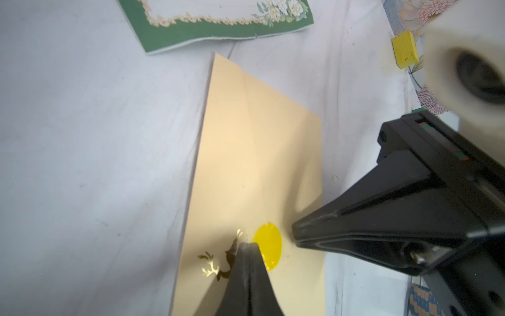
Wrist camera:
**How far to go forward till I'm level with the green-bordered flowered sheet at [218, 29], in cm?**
Looks like 7.0 centimetres.

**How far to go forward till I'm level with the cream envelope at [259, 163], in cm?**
Looks like 3.6 centimetres.

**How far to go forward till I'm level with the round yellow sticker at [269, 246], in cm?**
Looks like 1.0 centimetres.

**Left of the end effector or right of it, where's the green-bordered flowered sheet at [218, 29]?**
Looks like left.

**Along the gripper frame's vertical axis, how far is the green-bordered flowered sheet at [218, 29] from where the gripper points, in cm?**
Move the gripper 10.3 centimetres up.

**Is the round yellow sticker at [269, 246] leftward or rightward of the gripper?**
Right, as far as I can tell.

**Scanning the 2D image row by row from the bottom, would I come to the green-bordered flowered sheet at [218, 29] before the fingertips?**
No.

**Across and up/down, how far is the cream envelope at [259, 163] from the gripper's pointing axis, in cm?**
The gripper should go 0.6 centimetres right and 3.2 centimetres up.

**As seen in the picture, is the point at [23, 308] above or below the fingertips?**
In the picture, the point at [23, 308] is below the fingertips.

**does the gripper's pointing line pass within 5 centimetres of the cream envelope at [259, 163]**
Yes.

